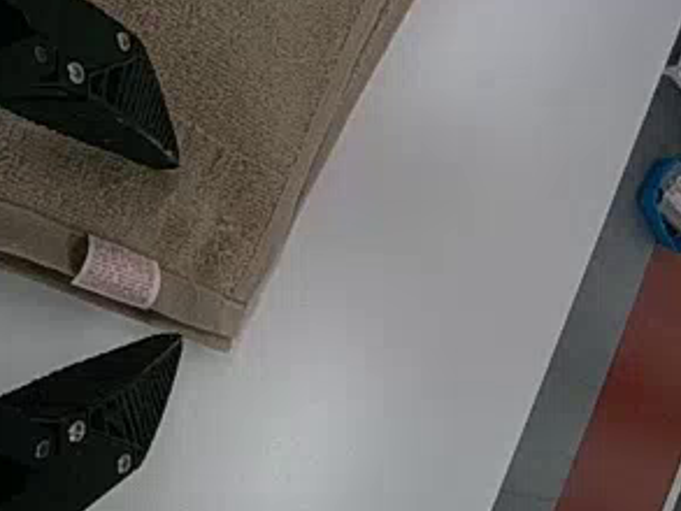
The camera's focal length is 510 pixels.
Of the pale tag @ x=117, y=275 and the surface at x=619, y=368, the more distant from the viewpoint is the surface at x=619, y=368.
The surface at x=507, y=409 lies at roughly 12.6 inches from the camera.
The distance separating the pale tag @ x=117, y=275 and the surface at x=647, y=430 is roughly 93.8 inches.
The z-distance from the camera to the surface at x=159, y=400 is 6.5 inches.
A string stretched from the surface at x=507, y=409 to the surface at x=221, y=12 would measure 10.9 inches.
